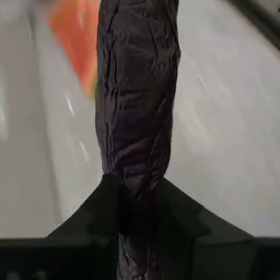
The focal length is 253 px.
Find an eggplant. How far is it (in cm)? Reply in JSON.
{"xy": [134, 182], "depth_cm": 9.3}
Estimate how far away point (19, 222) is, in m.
0.198
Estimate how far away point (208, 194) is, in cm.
16.8
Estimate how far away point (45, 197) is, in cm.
20.1
